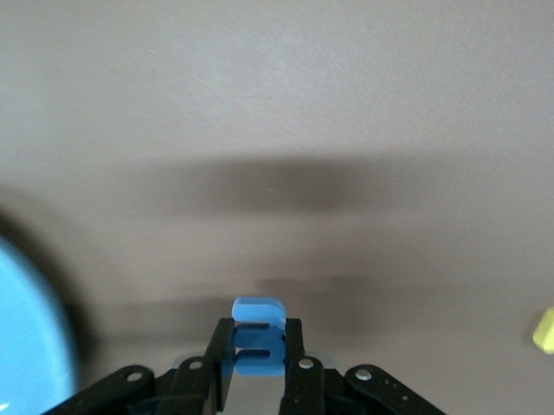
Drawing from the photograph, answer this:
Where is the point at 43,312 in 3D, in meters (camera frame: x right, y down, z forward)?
(-0.122, 0.052, 0.171)

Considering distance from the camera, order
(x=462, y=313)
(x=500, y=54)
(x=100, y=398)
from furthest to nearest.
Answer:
(x=462, y=313)
(x=500, y=54)
(x=100, y=398)

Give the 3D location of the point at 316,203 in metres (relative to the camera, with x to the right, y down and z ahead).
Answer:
(0.020, -0.004, 0.180)

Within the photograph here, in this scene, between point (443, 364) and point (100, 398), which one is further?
point (443, 364)

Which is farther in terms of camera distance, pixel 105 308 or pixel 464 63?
pixel 105 308

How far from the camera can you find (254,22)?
0.160m

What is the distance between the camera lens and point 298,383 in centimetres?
10.4

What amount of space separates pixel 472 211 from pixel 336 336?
0.103 metres

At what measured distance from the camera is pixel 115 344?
20.1cm

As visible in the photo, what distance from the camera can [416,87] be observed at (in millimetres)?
165

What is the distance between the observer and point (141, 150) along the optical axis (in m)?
0.175

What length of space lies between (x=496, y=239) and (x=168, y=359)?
0.661ft

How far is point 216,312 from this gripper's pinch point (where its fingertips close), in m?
0.041

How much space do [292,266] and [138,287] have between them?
0.089 metres

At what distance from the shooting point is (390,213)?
180mm

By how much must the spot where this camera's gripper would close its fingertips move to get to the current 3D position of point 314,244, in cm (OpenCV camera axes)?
(3.0, -4.4, 2.0)

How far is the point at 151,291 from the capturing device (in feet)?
0.632

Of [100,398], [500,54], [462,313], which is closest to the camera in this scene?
[100,398]

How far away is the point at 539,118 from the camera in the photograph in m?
0.167

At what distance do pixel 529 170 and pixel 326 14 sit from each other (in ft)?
0.428

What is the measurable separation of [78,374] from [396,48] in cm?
25.9

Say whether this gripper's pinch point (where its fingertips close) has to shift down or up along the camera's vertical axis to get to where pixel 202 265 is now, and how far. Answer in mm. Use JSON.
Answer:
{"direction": "up", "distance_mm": 32}

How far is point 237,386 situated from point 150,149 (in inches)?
5.90

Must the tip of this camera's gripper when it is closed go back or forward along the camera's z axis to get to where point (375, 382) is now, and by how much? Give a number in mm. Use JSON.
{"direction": "back", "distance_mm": 59}

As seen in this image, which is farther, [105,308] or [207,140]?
[105,308]

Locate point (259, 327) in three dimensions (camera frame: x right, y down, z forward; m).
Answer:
(-0.009, 0.052, 0.151)

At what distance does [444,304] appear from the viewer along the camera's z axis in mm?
191
